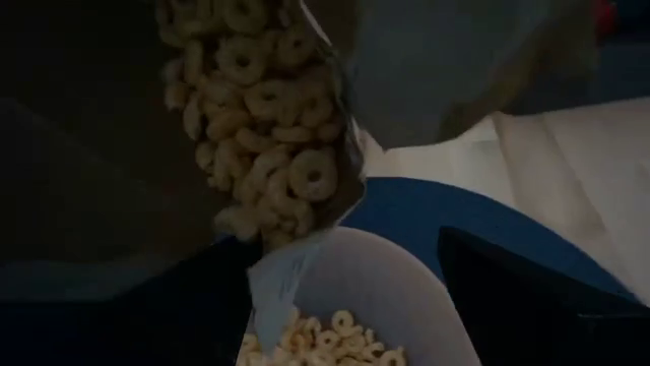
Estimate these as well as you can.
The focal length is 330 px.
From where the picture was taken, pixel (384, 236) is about 11 in away.
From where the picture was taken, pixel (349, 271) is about 8 in away.
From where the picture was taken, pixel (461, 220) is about 10 in away.
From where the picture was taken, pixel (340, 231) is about 8 in away.
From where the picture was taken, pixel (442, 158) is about 13 in away.
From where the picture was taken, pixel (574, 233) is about 9 in away.
